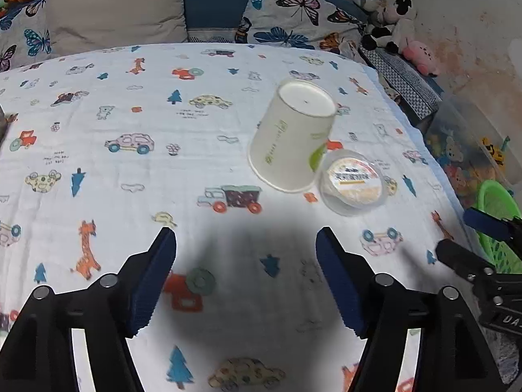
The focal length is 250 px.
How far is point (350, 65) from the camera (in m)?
0.46
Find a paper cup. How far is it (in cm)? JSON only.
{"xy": [288, 142], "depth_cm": 19.6}
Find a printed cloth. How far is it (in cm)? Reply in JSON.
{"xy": [121, 144], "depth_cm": 23.8}
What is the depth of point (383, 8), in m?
0.96
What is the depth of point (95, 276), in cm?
15.4
